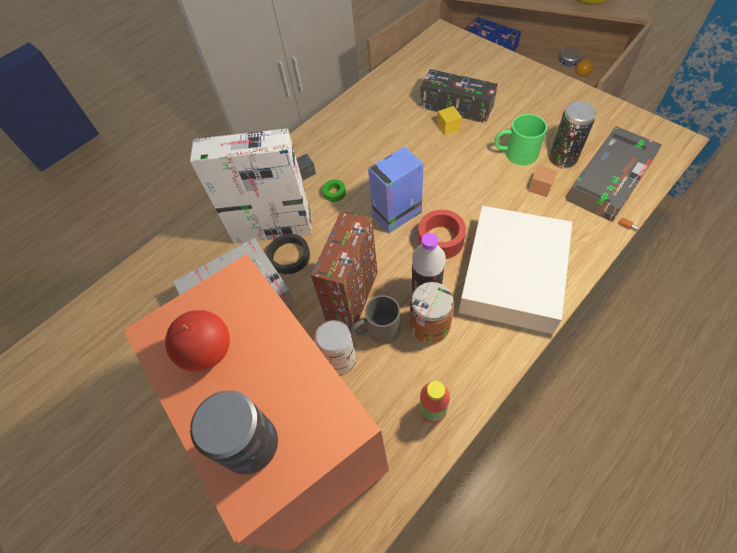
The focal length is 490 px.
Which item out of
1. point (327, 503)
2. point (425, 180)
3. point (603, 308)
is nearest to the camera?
point (327, 503)

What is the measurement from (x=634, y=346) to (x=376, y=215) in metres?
1.324

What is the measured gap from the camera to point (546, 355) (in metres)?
1.906

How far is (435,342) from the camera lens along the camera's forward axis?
99.7 cm

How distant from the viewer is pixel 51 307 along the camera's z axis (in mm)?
2176

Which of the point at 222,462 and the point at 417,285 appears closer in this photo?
the point at 222,462

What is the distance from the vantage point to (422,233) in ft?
3.567

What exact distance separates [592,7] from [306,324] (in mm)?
1522

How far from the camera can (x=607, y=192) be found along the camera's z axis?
1.107 m

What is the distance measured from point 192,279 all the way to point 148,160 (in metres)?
1.848

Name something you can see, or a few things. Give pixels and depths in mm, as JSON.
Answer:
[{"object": "block", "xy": [449, 120], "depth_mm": 1266}, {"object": "box", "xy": [396, 189], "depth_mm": 1040}, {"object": "cube", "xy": [543, 181], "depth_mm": 1142}, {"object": "bottle", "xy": [434, 402], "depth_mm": 841}]

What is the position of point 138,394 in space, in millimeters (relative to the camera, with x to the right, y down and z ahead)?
(-466, 238, 992)

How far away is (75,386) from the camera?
1.010 m

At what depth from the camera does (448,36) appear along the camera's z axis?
1520mm

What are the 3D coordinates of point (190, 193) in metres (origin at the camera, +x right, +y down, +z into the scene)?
(-0.898, -0.420, 2.466)

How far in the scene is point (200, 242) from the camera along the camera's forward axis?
46.34 inches

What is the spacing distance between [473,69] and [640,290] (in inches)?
47.37

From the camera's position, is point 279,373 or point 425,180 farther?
point 425,180
